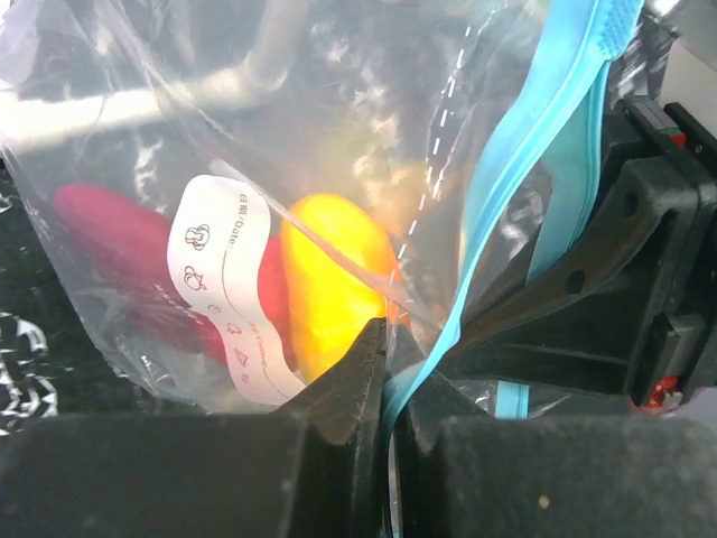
> Are the camera and the spot at pixel (640, 372) separated by more than 3.6 inches? Write 1 for yes and 0 for no.
1
> Are the camera and the spot at pixel (369, 235) separated by more than 4 inches? Write 1 for yes and 0 for no.
1
> Are the camera and the spot at pixel (92, 379) separated by more than 7.9 inches? Write 1 for yes and 0 for no.
1
> Are the camera and the spot at pixel (362, 353) separated by more than 2.7 inches? Write 1 for yes and 0 for no.
1
